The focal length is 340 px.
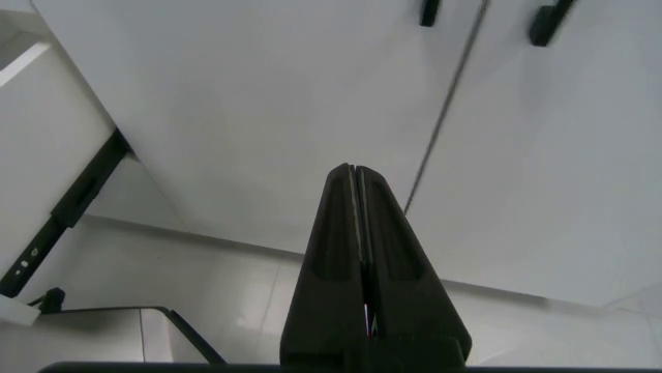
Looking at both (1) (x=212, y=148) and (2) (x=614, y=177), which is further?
(1) (x=212, y=148)

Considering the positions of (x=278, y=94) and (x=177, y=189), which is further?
(x=177, y=189)

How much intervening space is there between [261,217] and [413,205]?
24.1cm

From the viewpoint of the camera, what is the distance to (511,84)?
0.26 metres

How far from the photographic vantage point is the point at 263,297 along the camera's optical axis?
0.64m

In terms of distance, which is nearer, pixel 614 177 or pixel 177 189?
pixel 614 177

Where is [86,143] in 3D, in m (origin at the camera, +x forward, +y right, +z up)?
(0.411, -0.296, 0.051)

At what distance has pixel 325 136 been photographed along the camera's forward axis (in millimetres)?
358

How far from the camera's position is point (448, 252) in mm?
472

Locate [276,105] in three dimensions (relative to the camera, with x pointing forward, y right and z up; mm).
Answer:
(343, -52, 81)

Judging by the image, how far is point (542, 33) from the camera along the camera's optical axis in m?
0.21

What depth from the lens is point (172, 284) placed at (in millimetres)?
651

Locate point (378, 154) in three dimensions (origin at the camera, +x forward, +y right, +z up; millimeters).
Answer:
(358, 52, 32)

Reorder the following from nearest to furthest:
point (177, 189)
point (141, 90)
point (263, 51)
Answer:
point (263, 51) → point (141, 90) → point (177, 189)

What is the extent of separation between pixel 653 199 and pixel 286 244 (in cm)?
47.3

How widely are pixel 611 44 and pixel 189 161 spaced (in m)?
0.45

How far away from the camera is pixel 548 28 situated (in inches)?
8.25

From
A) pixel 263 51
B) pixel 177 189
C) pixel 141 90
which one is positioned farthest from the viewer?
pixel 177 189

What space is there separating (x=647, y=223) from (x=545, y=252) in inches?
4.12

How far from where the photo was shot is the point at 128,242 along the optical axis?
0.69 metres

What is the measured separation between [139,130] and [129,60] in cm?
11.0

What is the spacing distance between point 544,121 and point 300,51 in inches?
8.29

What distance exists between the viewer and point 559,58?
233 millimetres
